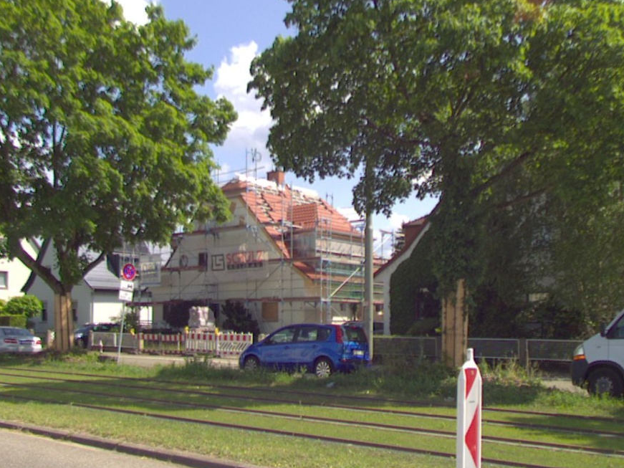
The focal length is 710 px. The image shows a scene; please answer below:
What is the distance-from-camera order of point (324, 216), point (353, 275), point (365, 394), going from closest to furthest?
1. point (365, 394)
2. point (353, 275)
3. point (324, 216)

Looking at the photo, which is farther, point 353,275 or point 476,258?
point 353,275

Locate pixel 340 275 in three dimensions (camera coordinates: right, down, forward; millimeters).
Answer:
(1436, 2111, 36841)

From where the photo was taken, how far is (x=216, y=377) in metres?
18.7

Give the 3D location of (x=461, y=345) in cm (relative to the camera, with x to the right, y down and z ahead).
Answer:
(344, 251, 1644)

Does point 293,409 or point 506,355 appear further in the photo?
point 506,355

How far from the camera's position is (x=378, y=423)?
1075cm

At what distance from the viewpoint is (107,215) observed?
2961 centimetres

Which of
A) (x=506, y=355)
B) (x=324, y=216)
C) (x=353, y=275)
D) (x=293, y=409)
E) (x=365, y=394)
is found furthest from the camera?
(x=324, y=216)

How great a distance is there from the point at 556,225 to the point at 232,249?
62.5 feet

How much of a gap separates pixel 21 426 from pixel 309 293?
92.2ft

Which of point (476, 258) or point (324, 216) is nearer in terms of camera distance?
point (476, 258)

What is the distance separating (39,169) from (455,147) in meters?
22.6

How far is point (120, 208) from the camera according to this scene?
2822 cm

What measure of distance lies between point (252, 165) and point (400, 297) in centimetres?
1191

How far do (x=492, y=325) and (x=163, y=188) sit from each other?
41.4 feet

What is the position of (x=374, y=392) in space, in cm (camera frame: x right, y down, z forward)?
(134, 331, 1521)

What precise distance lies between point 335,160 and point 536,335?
11455 millimetres

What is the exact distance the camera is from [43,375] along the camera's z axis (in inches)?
833

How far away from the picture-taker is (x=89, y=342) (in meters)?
39.0

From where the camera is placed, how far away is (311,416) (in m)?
11.6

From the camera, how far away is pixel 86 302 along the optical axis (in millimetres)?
49468

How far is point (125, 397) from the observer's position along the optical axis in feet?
48.1
